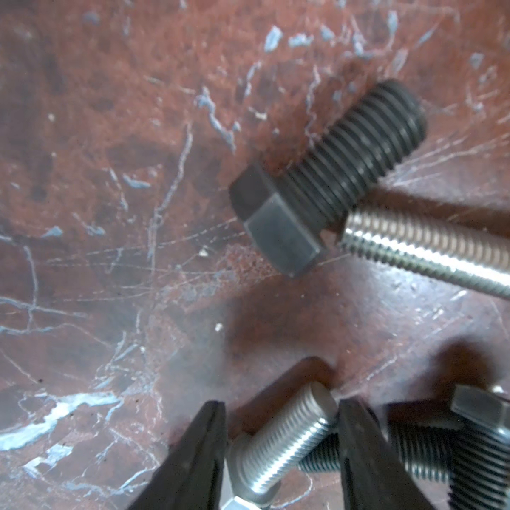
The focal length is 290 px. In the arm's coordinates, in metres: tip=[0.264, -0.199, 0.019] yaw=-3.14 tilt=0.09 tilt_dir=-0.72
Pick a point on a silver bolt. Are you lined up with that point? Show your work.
Silver bolt: at (264, 455)
Spot straight below the gripper: (282, 401)
Offset right in the picture ≈ -0.007 m
Offset up in the picture ≈ -0.019 m
Picture right, in the arm's axes = (cos(yaw), sin(yaw)) = (cos(-3.14), sin(-3.14)) = (-1.000, -0.002)
Picture up, in the arm's axes = (-sin(yaw), cos(yaw)) = (0.002, -1.000)
Move = offset right × picture right + offset up × picture up = -0.007 × (-1.000, -0.002) + (-0.019) × (0.002, -1.000) = (0.007, 0.019) m
Goal = tip + move = (0.264, -0.199) + (0.007, 0.019) = (0.271, -0.180) m
Length of the move = √(0.007² + 0.019²) = 0.02025 m
Lined up (within 0.02 m)? 0.02025 ≥ 0.02, so no
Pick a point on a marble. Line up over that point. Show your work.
Marble: at (82, 303)
Spot straight below the gripper: (282, 401)
Offset right in the picture ≈ -0.068 m
Offset up in the picture ≈ 0.031 m
Picture right, in the arm's axes = (cos(yaw), sin(yaw)) = (cos(-3.14), sin(-3.14)) = (-1.000, -0.002)
Picture up, in the arm's axes = (-sin(yaw), cos(yaw)) = (0.002, -1.000)
Move = offset right × picture right + offset up × picture up = -0.068 × (-1.000, -0.002) + 0.031 × (0.002, -1.000) = (0.068, -0.031) m
Goal = tip + move = (0.264, -0.199) + (0.068, -0.031) = (0.332, -0.230) m
Length of the move = √(0.068² + (-0.031)²) = 0.075 m
Lined up before the move (within 0.02 m)? 0.075 ≥ 0.02, so no
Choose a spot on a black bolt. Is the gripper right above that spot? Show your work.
Black bolt: at (287, 208)
Spot straight below the gripper: (282, 401)
Offset right in the picture ≈ 0.002 m
Offset up in the picture ≈ 0.070 m
Picture right, in the arm's axes = (cos(yaw), sin(yaw)) = (cos(-3.14), sin(-3.14)) = (-1.000, -0.002)
Picture up, in the arm's axes = (-sin(yaw), cos(yaw)) = (0.002, -1.000)
Move = offset right × picture right + offset up × picture up = 0.002 × (-1.000, -0.002) + 0.070 × (0.002, -1.000) = (-0.002, -0.070) m
Goal = tip + move = (0.264, -0.199) + (-0.002, -0.070) = (0.262, -0.269) m
Length of the move = √((-0.002)² + (-0.070)²) = 0.070 m
Lined up (within 0.02 m)? 0.070 ≥ 0.02, so no
